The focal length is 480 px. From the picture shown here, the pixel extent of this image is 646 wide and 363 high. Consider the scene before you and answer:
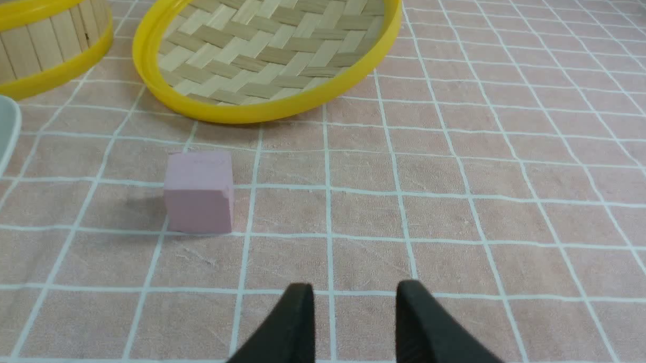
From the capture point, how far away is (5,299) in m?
0.244

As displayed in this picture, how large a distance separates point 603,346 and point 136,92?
1.196 ft

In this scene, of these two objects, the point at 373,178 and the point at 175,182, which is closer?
the point at 175,182

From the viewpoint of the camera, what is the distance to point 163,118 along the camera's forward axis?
1.204 feet

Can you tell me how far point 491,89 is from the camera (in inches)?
17.23

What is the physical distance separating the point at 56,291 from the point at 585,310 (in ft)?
0.926

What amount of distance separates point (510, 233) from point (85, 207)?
26.3 cm

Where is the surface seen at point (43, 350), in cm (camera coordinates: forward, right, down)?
(22.5, -13.0, 7.8)

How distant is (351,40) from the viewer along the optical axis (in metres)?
0.390

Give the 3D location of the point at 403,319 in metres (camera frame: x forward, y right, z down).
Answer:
(0.104, 0.018, 0.030)

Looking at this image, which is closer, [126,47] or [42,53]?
[42,53]

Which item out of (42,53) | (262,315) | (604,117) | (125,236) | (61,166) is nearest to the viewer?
(262,315)

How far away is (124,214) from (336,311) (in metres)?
0.141

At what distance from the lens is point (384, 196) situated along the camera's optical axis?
32.0 centimetres

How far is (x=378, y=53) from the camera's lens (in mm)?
358

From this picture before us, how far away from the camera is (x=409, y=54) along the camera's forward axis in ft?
1.570

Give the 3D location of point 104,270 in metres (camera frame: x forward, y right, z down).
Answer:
(0.261, -0.117, 0.048)

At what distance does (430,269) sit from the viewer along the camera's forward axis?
0.905ft

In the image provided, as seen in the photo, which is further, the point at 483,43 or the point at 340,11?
the point at 483,43

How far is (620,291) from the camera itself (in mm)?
273

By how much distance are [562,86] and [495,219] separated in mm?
214

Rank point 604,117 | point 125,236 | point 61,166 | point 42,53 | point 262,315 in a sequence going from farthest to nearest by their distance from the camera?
1. point 604,117
2. point 42,53
3. point 61,166
4. point 125,236
5. point 262,315

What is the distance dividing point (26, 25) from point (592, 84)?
1.580ft
